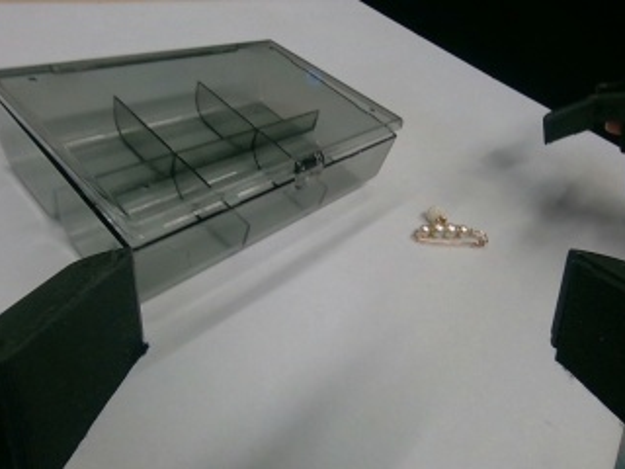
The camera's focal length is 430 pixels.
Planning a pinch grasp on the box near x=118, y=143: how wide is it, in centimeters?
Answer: 19.8 cm.
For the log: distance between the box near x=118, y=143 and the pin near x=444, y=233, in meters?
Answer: 0.212 m.
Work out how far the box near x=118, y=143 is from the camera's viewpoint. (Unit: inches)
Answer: 10.0 in.
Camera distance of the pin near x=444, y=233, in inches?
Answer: 11.0 in.
